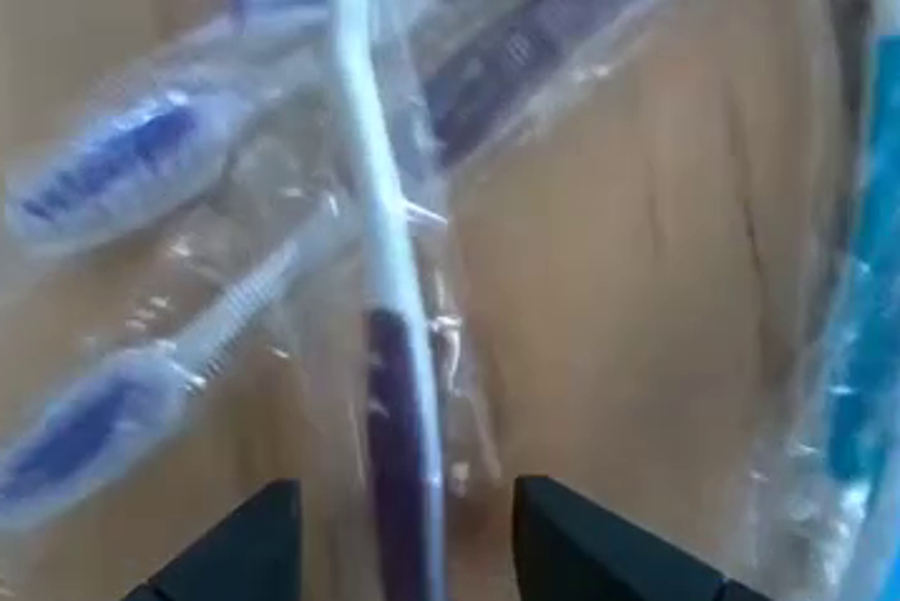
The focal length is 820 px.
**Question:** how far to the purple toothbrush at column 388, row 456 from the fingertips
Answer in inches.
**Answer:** It's 0.3 inches.

